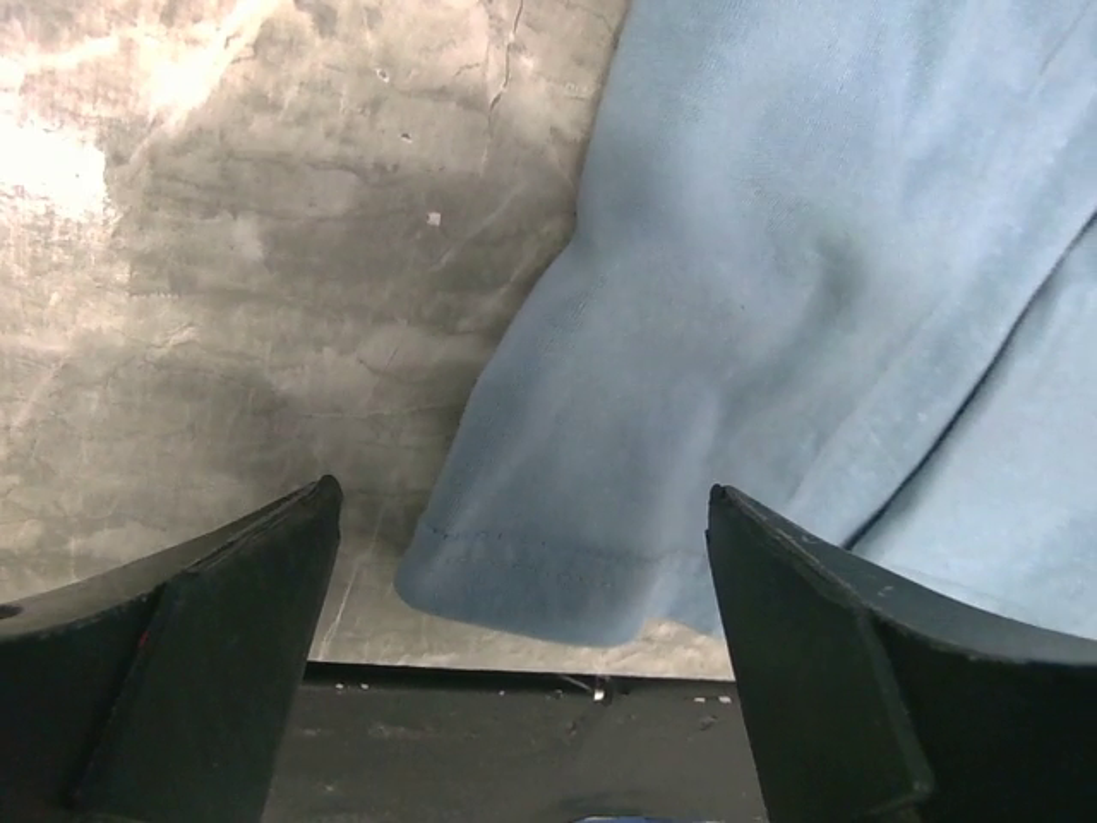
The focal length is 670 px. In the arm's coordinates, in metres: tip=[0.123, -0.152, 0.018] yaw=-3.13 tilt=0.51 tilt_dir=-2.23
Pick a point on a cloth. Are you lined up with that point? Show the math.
Cloth: pixel (809, 304)
Going straight down, the gripper lands at: (504, 467)
Gap right in the image ≈ 0.078 m
Gap up in the image ≈ 0.033 m
Image right, in the arm's axes = (cos(yaw), sin(yaw)) = (cos(-3.13), sin(-3.13)) = (-1.000, -0.012)
Image up, in the arm's axes = (-sin(yaw), cos(yaw)) = (0.012, -1.000)
Move = gap right * image right + gap up * image up = 0.078 * (-1.000, -0.012) + 0.033 * (0.012, -1.000) = (-0.078, -0.034) m
Target = tip + move = (0.123, -0.152) + (-0.078, -0.034) = (0.045, -0.186) m
Length of the move = sqrt((-0.078)^2 + (-0.034)^2) = 0.085 m
Lined up (within 0.02 m)? 0.085 >= 0.02, so no
